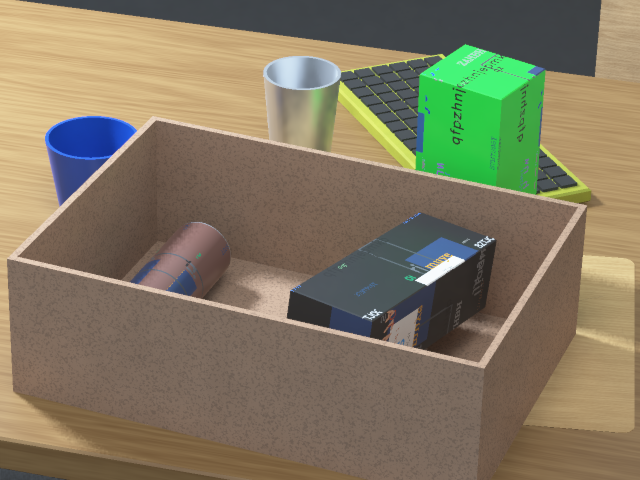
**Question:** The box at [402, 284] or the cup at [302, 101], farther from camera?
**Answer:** the cup

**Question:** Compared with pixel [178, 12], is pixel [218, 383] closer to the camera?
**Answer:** yes

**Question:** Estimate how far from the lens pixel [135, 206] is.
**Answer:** 205 centimetres

